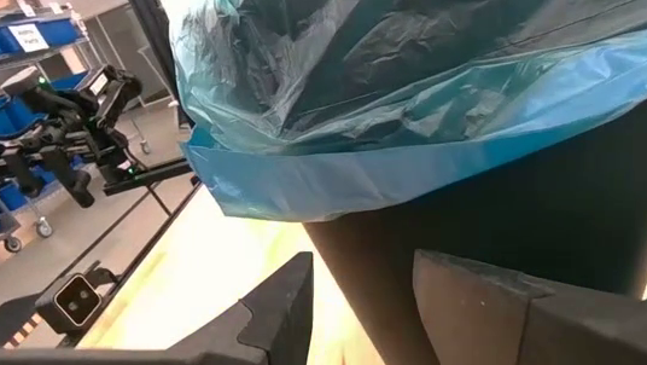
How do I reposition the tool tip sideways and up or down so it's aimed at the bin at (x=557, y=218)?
right by 2.7 in, then up by 0.1 in
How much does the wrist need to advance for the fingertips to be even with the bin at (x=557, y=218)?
1.1 in
